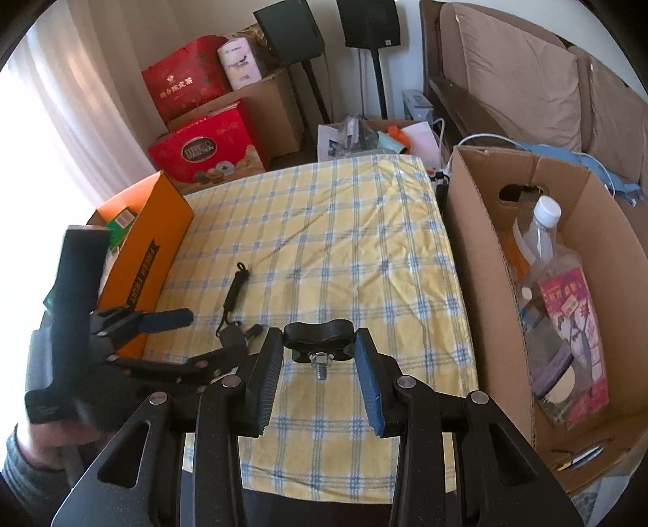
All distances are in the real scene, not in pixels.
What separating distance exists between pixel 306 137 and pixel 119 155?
0.599 m

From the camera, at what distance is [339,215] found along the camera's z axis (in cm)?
28.2

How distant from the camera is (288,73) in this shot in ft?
2.242

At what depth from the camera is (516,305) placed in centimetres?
11.8

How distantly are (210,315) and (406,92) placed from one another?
101.7 cm

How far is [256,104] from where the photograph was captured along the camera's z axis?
58.1 cm

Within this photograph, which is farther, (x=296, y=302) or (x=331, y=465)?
(x=296, y=302)

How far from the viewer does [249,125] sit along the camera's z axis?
58.1cm

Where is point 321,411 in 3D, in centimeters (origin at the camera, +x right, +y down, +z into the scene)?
(0.3, 11.0, 17.0)

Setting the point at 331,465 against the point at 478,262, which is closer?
the point at 331,465

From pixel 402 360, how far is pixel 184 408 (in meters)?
0.161

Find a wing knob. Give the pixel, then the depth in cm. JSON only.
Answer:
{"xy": [320, 335], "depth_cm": 11.4}

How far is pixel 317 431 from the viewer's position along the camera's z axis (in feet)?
0.528

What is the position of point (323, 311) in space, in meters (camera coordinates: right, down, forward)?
(0.005, 0.038, 0.219)

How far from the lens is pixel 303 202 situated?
30.9 cm

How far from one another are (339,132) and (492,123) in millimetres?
418

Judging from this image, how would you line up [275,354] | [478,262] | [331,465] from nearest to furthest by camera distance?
[275,354] → [331,465] → [478,262]

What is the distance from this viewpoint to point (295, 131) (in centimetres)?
71.0
